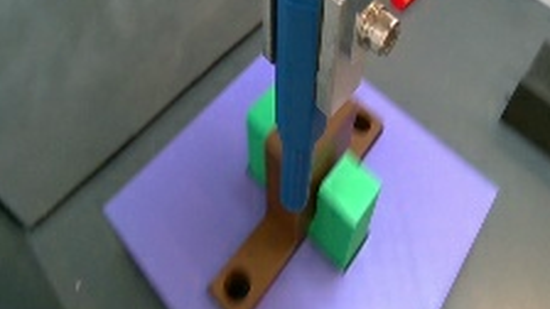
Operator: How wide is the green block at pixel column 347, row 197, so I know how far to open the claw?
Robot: About 3.5 cm, judging by the image.
